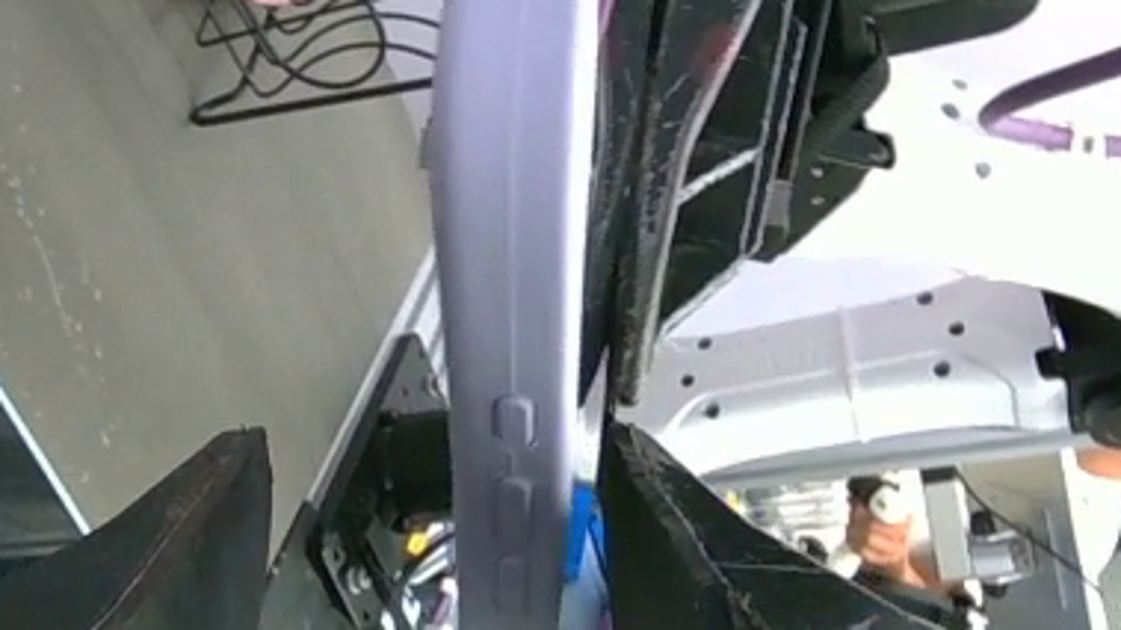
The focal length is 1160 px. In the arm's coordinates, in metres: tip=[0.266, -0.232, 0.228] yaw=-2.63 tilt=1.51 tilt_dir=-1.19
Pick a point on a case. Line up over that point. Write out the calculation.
Case: pixel (519, 184)
Where the gripper would land: left of the image
Offset right in the image ≈ -0.054 m (as if seen from straight overhead; perspective puts the point's pixel right of the landing spot)
Offset up in the image ≈ -0.004 m
Image right, in the arm's axes = (cos(yaw), sin(yaw)) = (cos(-2.63), sin(-2.63)) = (-0.872, -0.490)
Image up, in the arm's axes = (-sin(yaw), cos(yaw)) = (0.490, -0.872)
Move = offset right × image right + offset up × image up = -0.054 × (-0.872, -0.490) + (-0.004) × (0.490, -0.872) = (0.045, 0.030) m
Goal = tip + move = (0.266, -0.232) + (0.045, 0.030) = (0.311, -0.202) m
Length of the move = √(0.045² + 0.030²) = 0.054 m
Lined up to begin with (within 0.02 m)? 0.054 ≥ 0.02, so no
